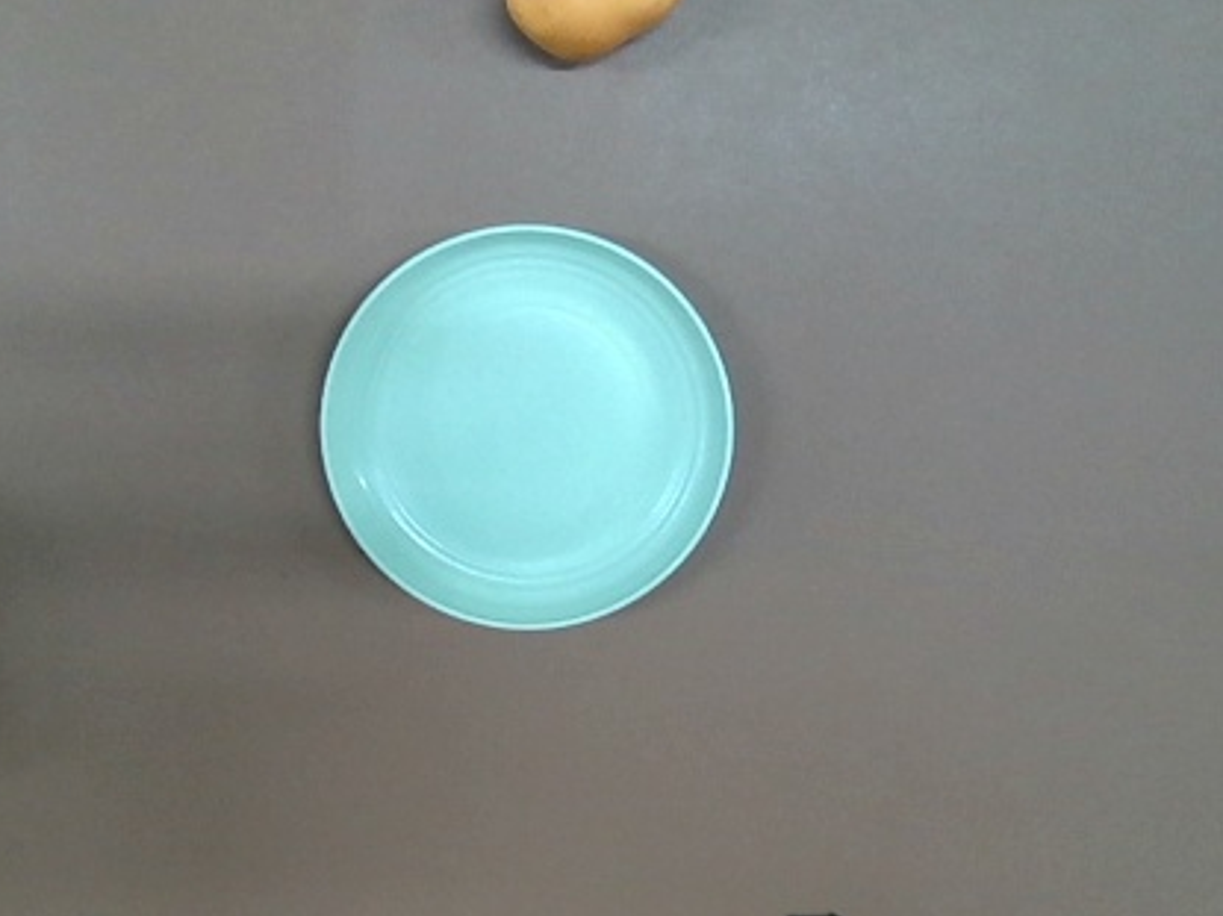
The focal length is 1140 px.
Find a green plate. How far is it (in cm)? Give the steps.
Location: (528, 410)
Edges: (322, 428), (732, 428)
Size in the image = 732 - 322 = 410 px
Actual size ≈ 19.9 cm
Depth = focal length · actual size / size in the image = 1140 · 19.9 / 410 = 55.3 cm
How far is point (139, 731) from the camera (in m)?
0.62
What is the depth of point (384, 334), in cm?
54.5
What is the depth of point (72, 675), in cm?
61.4
